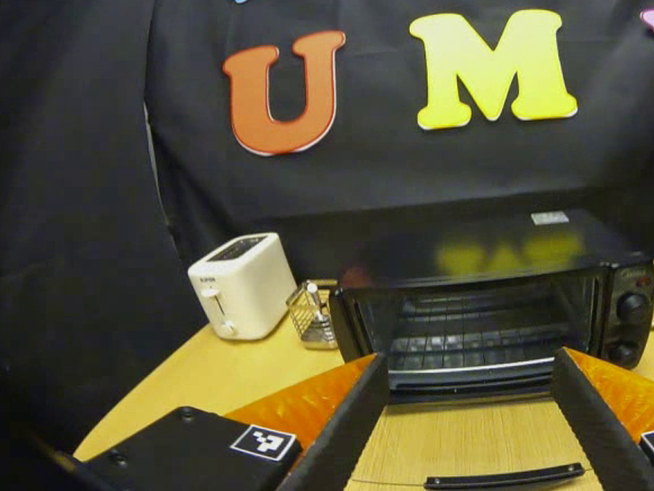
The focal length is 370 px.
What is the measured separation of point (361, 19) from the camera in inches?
25.15

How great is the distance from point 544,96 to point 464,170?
24.5 centimetres

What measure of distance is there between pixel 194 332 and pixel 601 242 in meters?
0.974

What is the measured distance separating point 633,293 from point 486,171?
0.447 metres

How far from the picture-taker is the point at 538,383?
1.090ft

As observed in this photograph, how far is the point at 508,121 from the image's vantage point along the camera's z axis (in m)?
0.588

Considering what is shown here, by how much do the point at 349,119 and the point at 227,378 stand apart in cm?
59.0

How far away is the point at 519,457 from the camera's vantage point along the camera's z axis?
10.78 inches

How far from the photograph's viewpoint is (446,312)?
1.615ft

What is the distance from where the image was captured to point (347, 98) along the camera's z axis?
0.689 m

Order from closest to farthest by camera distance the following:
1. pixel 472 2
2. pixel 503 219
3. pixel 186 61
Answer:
pixel 503 219
pixel 472 2
pixel 186 61

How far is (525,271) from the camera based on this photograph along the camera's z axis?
288 millimetres

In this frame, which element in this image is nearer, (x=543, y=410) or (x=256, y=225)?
(x=543, y=410)

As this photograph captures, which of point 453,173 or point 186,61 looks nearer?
point 453,173

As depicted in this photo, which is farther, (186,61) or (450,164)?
(186,61)

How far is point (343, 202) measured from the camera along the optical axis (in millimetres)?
745

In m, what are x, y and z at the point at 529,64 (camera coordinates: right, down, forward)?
(0.375, -0.415, 0.545)

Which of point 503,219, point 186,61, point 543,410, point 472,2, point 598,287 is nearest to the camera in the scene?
point 598,287

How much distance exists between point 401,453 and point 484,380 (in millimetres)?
141

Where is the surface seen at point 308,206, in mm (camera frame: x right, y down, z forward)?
(-40, -92, 774)

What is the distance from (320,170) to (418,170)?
0.207 meters

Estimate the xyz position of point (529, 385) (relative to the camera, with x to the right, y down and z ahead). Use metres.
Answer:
(0.211, 0.193, 0.337)

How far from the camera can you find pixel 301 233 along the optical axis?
797 mm
